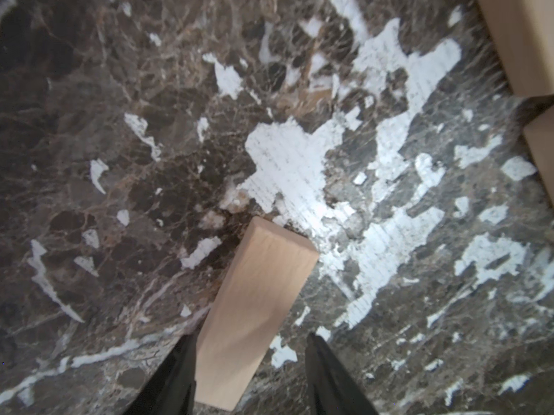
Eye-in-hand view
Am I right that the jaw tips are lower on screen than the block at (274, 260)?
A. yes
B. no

A

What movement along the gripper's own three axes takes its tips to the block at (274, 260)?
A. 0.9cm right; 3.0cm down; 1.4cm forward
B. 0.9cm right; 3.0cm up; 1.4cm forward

B

